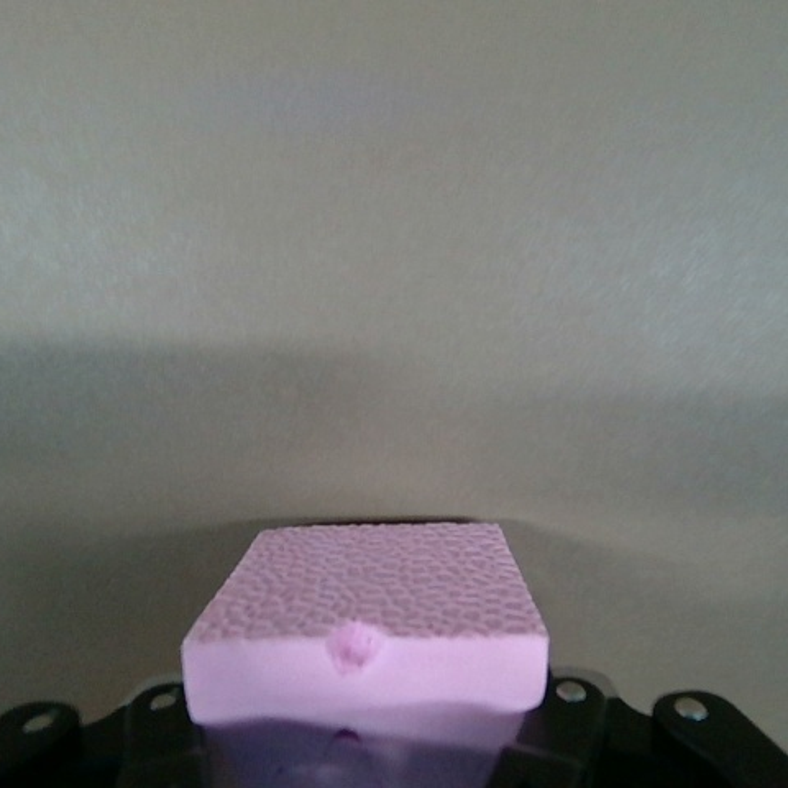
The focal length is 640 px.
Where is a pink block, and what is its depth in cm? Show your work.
Pixel: (360, 627)
Edges: (190, 631), (543, 625)
Size in pixels = sqrt((543 - 190)^2 + (631 - 625)^2) = 353 px
Physical size: about 5.9 cm
Distance = focal length * physical size / size in pixels = 640 * 5.9 / 353 = 10.7 cm
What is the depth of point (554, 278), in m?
0.17
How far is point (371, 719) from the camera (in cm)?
10.3
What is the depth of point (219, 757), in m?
0.10
